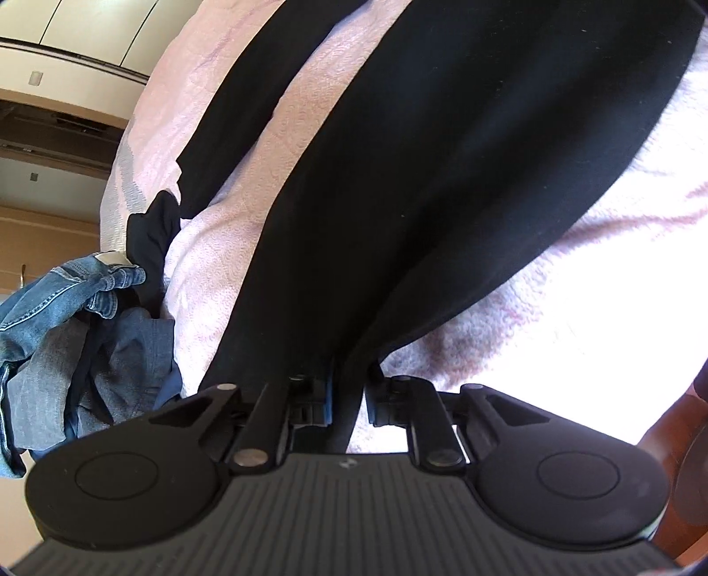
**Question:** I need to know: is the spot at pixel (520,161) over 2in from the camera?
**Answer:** Yes.

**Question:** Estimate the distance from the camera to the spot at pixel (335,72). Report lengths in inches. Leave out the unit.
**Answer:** 9.6

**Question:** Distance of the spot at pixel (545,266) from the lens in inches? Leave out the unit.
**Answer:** 4.9

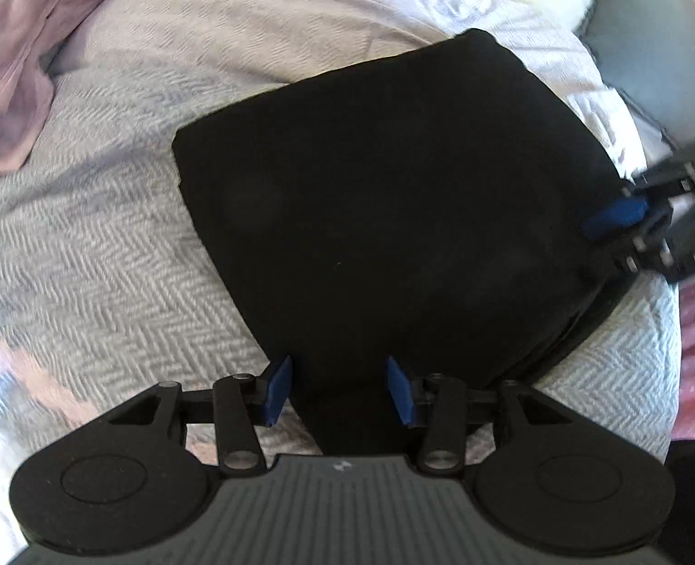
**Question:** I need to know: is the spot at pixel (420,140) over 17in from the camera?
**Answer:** No.

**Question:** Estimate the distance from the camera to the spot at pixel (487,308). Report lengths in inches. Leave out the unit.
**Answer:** 6.5

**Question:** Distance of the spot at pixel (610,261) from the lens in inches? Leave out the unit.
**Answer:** 7.2

